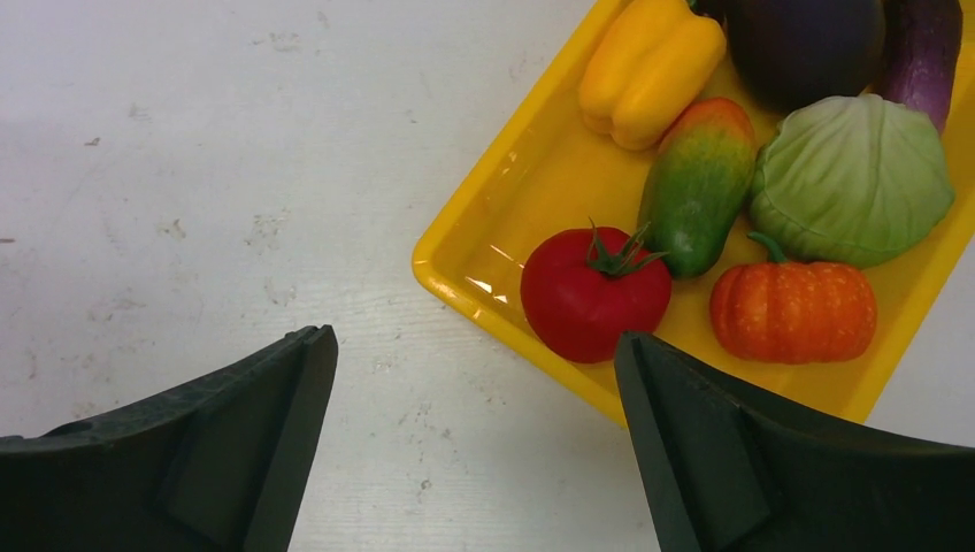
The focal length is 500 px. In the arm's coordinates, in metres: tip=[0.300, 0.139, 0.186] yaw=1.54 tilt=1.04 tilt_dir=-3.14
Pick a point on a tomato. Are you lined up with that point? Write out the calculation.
Tomato: at (597, 284)
Where the gripper would land if lowered straight down: (494, 348)
Gap right in the picture ≈ 0.057 m
Gap up in the picture ≈ 0.032 m
Picture right, in the arm's axes = (cos(yaw), sin(yaw)) = (cos(1.54), sin(1.54)) = (0.031, 1.000)
Picture up, in the arm's axes = (-sin(yaw), cos(yaw)) = (-1.000, 0.031)
Move = gap right × picture right + gap up × picture up = 0.057 × (0.031, 1.000) + 0.032 × (-1.000, 0.031) = (-0.030, 0.058) m
Target = tip + move = (0.300, 0.139) + (-0.030, 0.058) = (0.270, 0.197) m
Length of the move = √((-0.030)² + 0.058²) = 0.065 m
Lined up (within 0.02 m)? 0.065 ≥ 0.02, so no
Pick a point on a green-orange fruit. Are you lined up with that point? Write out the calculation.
Green-orange fruit: at (699, 178)
Where the gripper would land if lowered straight down: (494, 348)
Gap right in the picture ≈ 0.118 m
Gap up in the picture ≈ 0.093 m
Picture right, in the arm's axes = (cos(yaw), sin(yaw)) = (cos(1.54), sin(1.54)) = (0.031, 1.000)
Picture up, in the arm's axes = (-sin(yaw), cos(yaw)) = (-1.000, 0.031)
Move = gap right × picture right + gap up × picture up = 0.118 × (0.031, 1.000) + 0.093 × (-1.000, 0.031) = (-0.089, 0.121) m
Target = tip + move = (0.300, 0.139) + (-0.089, 0.121) = (0.211, 0.260) m
Length of the move = √((-0.089)² + 0.121²) = 0.150 m
Lined up (within 0.02 m)? 0.150 ≥ 0.02, so no
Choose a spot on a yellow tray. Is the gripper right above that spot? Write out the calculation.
Yellow tray: at (553, 177)
Where the gripper would land if lowered straight down: (494, 348)
Gap right in the picture ≈ 0.041 m
Gap up in the picture ≈ 0.115 m
Picture right, in the arm's axes = (cos(yaw), sin(yaw)) = (cos(1.54), sin(1.54)) = (0.031, 1.000)
Picture up, in the arm's axes = (-sin(yaw), cos(yaw)) = (-1.000, 0.031)
Move = gap right × picture right + gap up × picture up = 0.041 × (0.031, 1.000) + 0.115 × (-1.000, 0.031) = (-0.114, 0.045) m
Target = tip + move = (0.300, 0.139) + (-0.114, 0.045) = (0.186, 0.184) m
Length of the move = √((-0.114)² + 0.045²) = 0.123 m
Lined up (within 0.02 m)? 0.123 ≥ 0.02, so no
